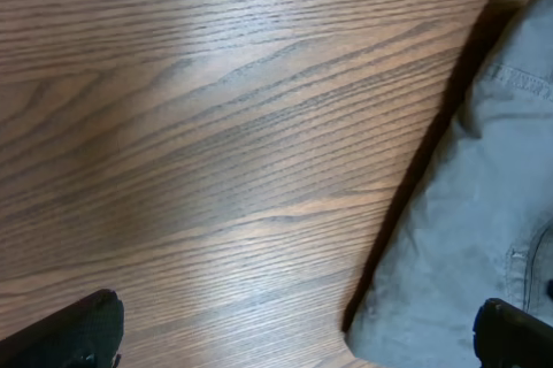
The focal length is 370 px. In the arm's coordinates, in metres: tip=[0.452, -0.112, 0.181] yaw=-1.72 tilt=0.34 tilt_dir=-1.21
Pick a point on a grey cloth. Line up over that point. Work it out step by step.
Grey cloth: pixel (538, 206)
Where the gripper would land: (222, 152)
Gap right in the image ~ 0.274 m
Gap up in the image ~ -0.057 m
Image right, in the arm's axes = (cos(yaw), sin(yaw)) = (cos(-1.72), sin(-1.72)) = (-0.149, -0.989)
Image up, in the arm's axes = (-sin(yaw), cos(yaw)) = (0.989, -0.149)
Move = gap right * image right + gap up * image up = 0.274 * (-0.149, -0.989) + (-0.057) * (0.989, -0.149) = (-0.097, -0.262) m
Goal = tip + move = (0.452, -0.112) + (-0.097, -0.262) = (0.355, -0.374) m
Length of the move = sqrt((-0.097)**2 + (-0.262)**2) = 0.279 m
Already lined up (within 0.02 m)? 0.279 >= 0.02, so no
